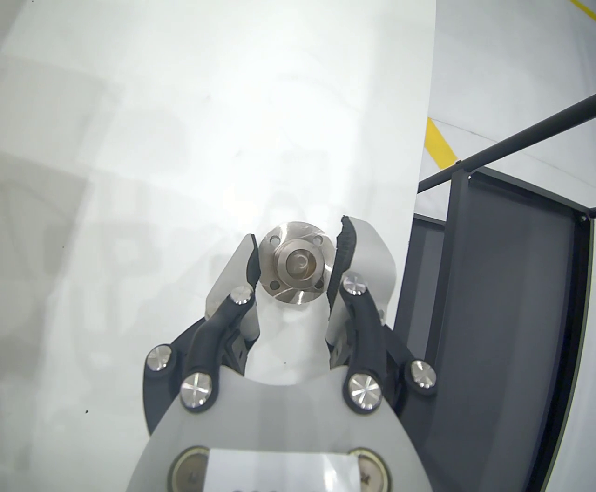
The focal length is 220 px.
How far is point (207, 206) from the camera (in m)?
0.157
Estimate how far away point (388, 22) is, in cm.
17.2
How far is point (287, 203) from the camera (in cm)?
16.3
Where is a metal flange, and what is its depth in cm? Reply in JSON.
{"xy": [298, 280], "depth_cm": 13.1}
